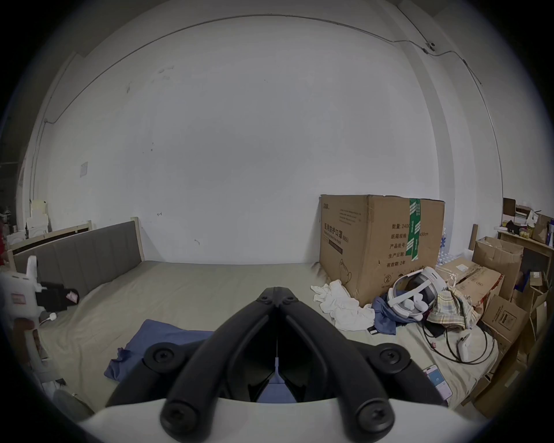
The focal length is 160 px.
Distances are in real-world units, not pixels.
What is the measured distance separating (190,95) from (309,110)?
0.982 meters

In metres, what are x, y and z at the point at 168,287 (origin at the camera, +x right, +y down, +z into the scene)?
(-0.615, 0.373, 0.749)

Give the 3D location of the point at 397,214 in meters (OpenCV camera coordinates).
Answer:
(0.478, -0.030, 0.538)

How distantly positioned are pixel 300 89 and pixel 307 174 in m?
0.703

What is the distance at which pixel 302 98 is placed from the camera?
1.017 meters

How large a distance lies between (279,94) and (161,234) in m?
1.448

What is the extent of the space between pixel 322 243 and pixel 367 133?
0.964 m

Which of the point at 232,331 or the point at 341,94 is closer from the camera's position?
the point at 232,331

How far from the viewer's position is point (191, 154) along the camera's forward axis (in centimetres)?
105.1

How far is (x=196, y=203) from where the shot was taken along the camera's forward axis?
110.9 cm

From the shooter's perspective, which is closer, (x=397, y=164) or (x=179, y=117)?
(x=179, y=117)

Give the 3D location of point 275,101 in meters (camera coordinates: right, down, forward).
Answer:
(-0.013, -0.897, 1.016)

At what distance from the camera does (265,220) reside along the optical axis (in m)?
1.150

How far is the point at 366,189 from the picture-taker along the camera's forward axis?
3.765ft

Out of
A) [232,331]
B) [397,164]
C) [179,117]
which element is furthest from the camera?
[397,164]

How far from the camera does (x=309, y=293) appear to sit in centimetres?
76.4

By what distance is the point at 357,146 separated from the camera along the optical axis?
1089 mm

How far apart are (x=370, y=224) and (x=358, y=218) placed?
0.076 meters

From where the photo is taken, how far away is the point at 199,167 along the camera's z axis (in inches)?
42.14

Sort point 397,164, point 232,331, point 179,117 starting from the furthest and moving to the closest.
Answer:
1. point 397,164
2. point 179,117
3. point 232,331

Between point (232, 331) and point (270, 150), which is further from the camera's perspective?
point (270, 150)

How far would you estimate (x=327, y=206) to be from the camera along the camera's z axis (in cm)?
101.0

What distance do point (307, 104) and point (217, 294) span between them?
139.9cm
